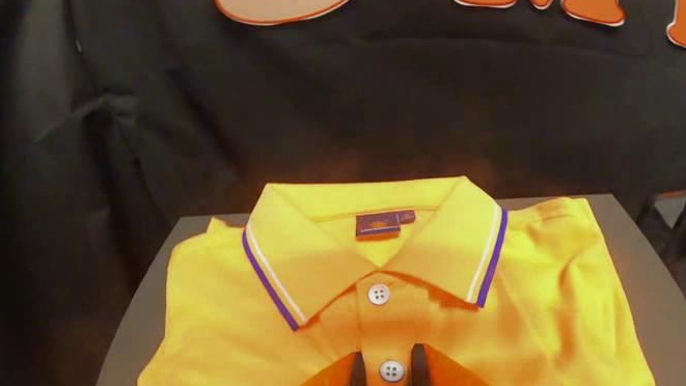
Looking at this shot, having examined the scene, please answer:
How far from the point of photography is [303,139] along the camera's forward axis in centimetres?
71.9

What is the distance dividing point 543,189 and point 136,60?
104.7 cm

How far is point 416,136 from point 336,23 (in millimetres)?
313

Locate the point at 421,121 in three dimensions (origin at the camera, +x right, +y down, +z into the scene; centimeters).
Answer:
(15.6, -16.8, 65.5)

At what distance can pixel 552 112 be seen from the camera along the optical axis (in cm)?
59.4

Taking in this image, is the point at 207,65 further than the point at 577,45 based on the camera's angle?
Yes

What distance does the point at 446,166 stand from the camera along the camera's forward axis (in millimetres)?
711

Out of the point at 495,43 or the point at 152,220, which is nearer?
the point at 495,43

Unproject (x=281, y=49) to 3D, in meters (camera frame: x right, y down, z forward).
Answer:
(-0.128, -0.323, 0.592)

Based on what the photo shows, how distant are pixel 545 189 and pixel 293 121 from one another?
0.618 m

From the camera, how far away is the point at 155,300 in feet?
0.731

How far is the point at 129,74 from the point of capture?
0.630m

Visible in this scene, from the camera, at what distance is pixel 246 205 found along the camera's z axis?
87.1 cm

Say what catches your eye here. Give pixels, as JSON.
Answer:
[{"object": "folded yellow polo shirt", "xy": [547, 327]}]

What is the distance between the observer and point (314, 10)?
1.744 ft

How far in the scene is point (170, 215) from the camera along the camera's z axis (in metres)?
0.889

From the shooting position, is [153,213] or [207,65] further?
[153,213]

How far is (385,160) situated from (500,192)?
11.47 inches
